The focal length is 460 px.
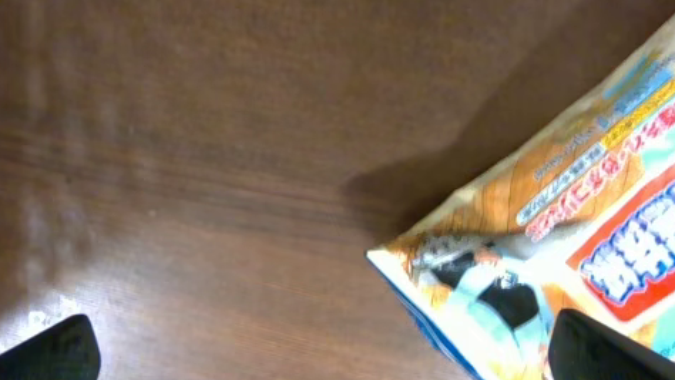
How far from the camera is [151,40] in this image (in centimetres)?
23.2

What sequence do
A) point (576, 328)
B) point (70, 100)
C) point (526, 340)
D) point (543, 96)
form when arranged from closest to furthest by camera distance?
point (576, 328), point (526, 340), point (543, 96), point (70, 100)

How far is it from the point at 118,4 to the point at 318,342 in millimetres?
209

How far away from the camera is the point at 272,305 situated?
261mm

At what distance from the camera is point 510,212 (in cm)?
20.8

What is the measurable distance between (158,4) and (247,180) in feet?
0.325

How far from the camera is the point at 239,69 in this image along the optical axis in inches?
9.09

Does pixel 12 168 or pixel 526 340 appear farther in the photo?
pixel 12 168

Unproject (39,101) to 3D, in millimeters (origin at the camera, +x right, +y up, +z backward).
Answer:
(-163, 48, -245)

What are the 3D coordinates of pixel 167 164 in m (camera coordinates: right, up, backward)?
(-0.092, 0.014, -0.247)

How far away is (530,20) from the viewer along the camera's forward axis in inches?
8.38

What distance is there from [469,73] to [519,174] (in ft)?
0.175

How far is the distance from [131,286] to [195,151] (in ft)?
0.300

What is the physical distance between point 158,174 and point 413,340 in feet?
0.546

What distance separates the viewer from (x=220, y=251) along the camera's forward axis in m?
0.256

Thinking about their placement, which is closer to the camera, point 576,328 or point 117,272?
point 576,328

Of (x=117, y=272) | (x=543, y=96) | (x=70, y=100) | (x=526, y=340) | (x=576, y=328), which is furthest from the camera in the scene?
(x=117, y=272)

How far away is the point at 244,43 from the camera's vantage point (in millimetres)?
228

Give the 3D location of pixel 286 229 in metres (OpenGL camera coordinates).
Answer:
(-0.027, -0.021, -0.249)

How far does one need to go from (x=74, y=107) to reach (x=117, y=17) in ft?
0.178

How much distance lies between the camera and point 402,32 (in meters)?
0.219

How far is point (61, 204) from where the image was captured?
0.848 ft

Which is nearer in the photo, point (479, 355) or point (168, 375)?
point (479, 355)
